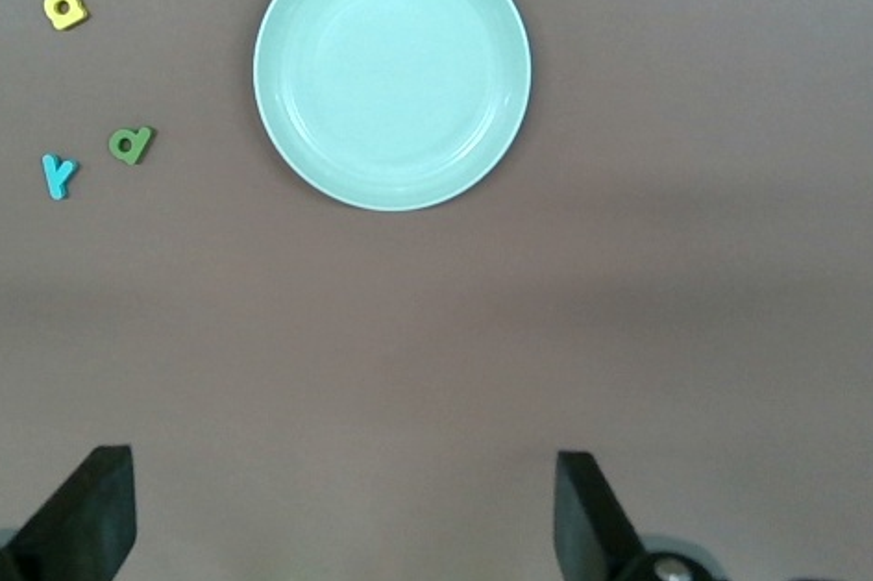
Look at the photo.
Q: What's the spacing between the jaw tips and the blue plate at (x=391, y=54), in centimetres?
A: 40 centimeters
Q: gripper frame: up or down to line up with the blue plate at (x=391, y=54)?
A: up
